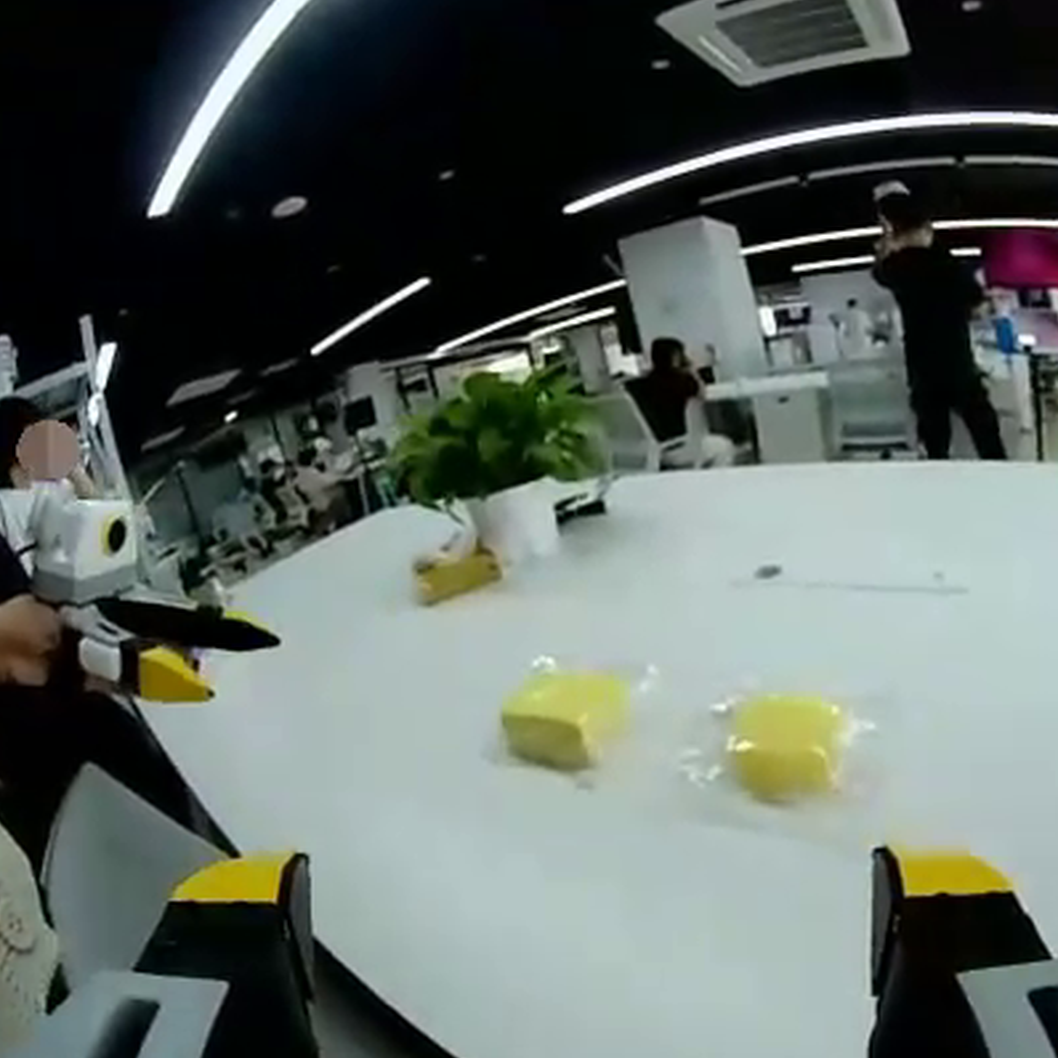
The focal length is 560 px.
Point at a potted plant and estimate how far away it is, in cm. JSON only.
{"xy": [485, 450], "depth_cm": 80.3}
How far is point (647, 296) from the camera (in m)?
5.03
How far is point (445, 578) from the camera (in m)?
0.86
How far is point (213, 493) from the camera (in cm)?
484.5
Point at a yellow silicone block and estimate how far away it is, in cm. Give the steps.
Pixel: (562, 716)
Opposite edges: (503, 720), (623, 720)
Apparent size = 623 - 503 = 120 px
Real size: about 9.7 cm
Depth = focal length * real size / apparent size = 560 * 9.7 / 120 = 45.3 cm
